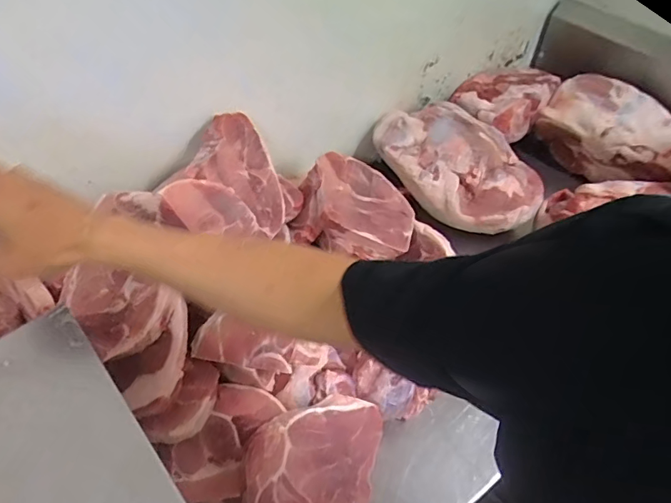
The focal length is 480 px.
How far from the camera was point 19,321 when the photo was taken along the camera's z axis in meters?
0.549

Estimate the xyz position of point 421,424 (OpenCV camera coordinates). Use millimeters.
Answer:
(138, 277, 773)

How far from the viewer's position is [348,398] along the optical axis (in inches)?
27.34

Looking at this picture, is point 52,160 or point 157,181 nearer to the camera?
point 52,160

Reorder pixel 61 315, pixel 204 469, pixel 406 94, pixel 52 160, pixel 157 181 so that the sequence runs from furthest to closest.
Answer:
pixel 406 94 > pixel 157 181 > pixel 52 160 > pixel 204 469 > pixel 61 315

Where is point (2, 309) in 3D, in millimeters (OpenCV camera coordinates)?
(-389, 68, 550)

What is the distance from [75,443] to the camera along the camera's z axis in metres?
0.397

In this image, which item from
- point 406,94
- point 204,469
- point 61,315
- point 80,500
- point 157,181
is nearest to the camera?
point 80,500

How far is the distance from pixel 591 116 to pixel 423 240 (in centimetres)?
48.2

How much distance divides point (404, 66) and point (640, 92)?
0.512 metres

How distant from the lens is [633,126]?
3.288ft

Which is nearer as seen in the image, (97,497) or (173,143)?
(97,497)

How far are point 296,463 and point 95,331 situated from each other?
298 millimetres

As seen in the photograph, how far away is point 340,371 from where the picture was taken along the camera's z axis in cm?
74.0

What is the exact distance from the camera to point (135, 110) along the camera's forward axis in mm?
722

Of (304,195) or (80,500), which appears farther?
(304,195)

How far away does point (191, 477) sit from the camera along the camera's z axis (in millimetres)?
605

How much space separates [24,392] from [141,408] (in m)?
0.154

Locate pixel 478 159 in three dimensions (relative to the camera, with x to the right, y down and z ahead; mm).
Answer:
(262, -169, 895)

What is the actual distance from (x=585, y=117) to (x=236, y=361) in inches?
34.57

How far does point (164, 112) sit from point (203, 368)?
0.397 metres

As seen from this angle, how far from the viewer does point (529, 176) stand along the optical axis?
3.085ft

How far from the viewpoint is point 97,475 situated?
0.384 m
